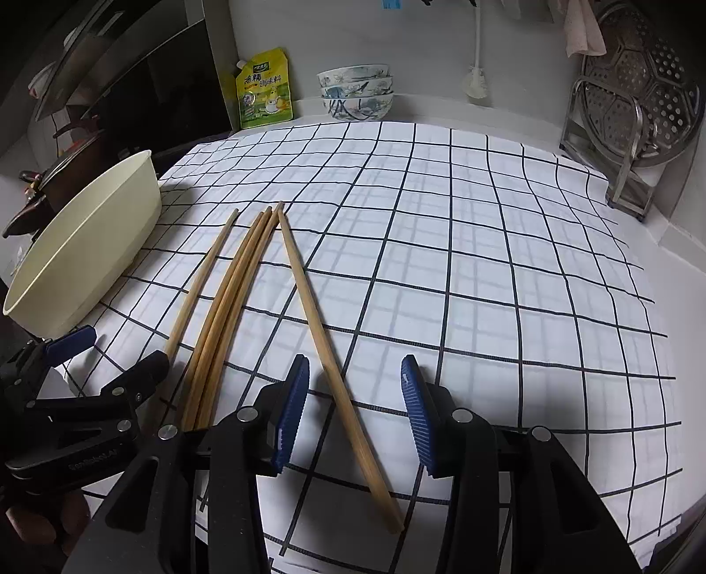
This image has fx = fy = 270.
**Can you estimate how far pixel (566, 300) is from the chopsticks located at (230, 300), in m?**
approx. 0.230 meters

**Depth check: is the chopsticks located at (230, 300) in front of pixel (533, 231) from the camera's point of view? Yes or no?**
yes

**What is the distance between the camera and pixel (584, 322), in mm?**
approx. 135 millimeters

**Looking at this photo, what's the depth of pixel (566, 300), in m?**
approx. 0.147 meters

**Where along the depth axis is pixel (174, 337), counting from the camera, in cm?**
approx. 15.2 centimeters

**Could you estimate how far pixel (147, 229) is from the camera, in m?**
approx. 0.220 meters

